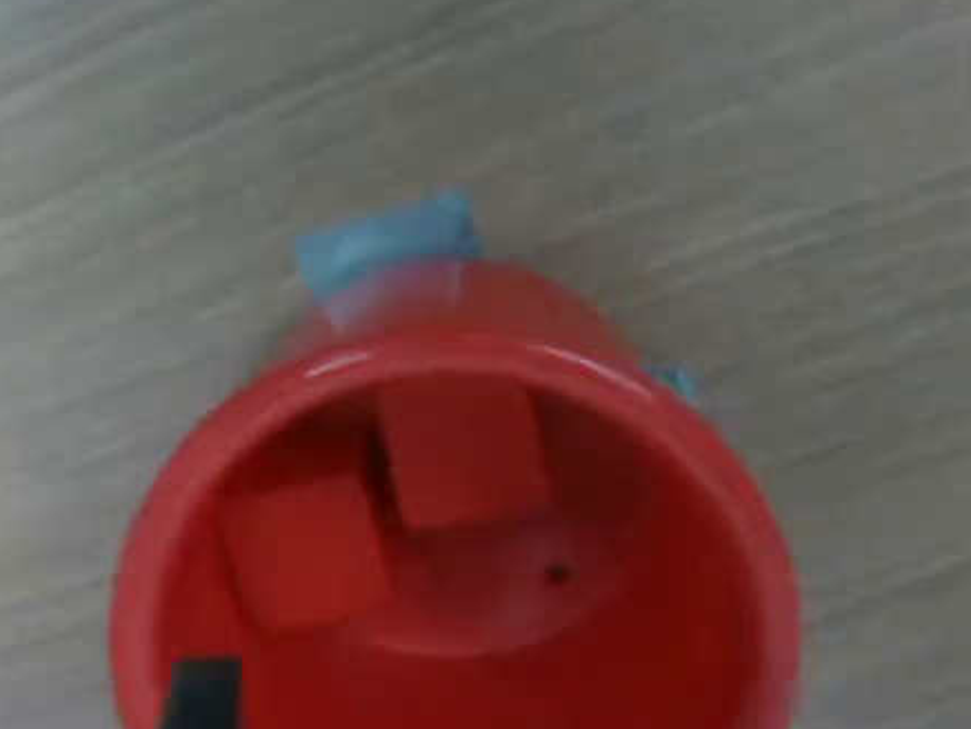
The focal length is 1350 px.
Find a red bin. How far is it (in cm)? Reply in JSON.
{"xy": [461, 574], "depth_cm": 26.0}
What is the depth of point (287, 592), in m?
0.233
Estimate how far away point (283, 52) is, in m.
0.247
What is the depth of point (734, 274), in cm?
25.0
